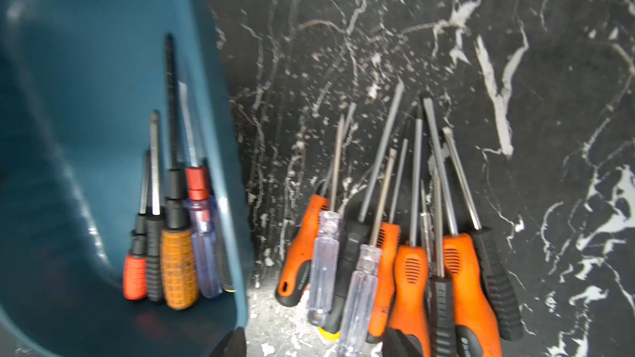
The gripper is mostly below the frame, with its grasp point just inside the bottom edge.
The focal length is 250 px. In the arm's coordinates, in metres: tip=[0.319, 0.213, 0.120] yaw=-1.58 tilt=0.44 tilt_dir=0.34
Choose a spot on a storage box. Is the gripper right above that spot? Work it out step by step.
Storage box: pixel (67, 130)
Spot straight below the gripper: (336, 271)
Error right in the picture ~ -0.198 m
Error up in the picture ~ 0.094 m
Picture right, in the arm's axes = (cos(yaw), sin(yaw)) = (cos(-1.58), sin(-1.58)) = (-0.009, -1.000)
Picture up, in the arm's axes = (-sin(yaw), cos(yaw)) = (1.000, -0.009)
Move = error right * picture right + error up * picture up = -0.198 * (-0.009, -1.000) + 0.094 * (1.000, -0.009) = (0.096, 0.197) m
Target = tip + move = (0.319, 0.213) + (0.096, 0.197) = (0.415, 0.410) m
Length of the move = sqrt(0.096**2 + 0.197**2) = 0.219 m
Lined up (within 0.02 m)? 0.219 >= 0.02, so no
